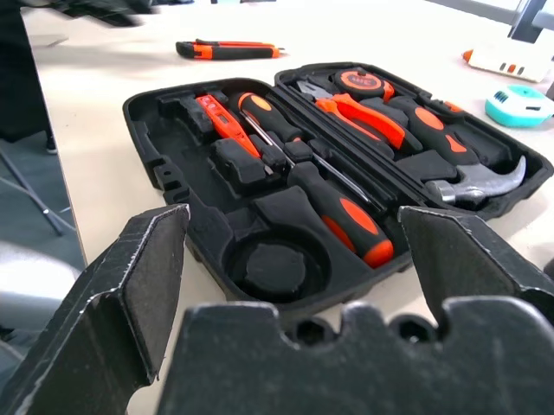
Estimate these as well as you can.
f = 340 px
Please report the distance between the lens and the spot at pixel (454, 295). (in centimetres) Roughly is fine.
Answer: ~7cm
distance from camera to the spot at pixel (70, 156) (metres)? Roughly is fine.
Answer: ~0.28m
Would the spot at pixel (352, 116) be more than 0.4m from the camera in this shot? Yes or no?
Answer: No
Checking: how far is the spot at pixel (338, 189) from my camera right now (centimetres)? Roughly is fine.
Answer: ~24cm
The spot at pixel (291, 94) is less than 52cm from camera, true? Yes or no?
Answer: Yes
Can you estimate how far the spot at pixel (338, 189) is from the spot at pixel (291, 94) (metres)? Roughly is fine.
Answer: ~0.13m
